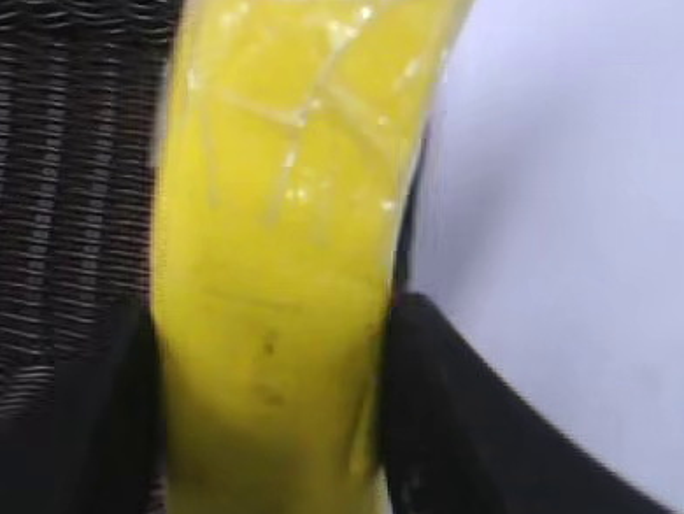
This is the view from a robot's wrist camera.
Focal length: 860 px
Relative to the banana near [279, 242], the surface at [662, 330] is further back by 9in.
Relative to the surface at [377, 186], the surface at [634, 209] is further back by 9in.
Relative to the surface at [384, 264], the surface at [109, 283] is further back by 8in.
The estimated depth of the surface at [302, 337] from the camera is 4in.
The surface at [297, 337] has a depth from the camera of 4in.
